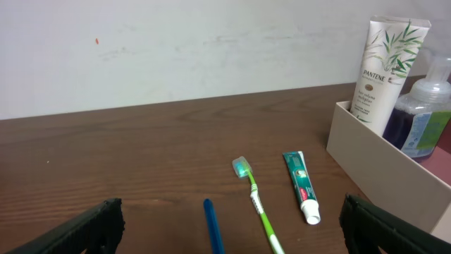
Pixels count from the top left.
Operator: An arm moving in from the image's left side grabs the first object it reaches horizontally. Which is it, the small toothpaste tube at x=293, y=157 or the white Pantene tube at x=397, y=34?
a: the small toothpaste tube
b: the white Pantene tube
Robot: a
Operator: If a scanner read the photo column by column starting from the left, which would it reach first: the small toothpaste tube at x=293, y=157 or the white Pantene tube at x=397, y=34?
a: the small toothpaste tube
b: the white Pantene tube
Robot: a
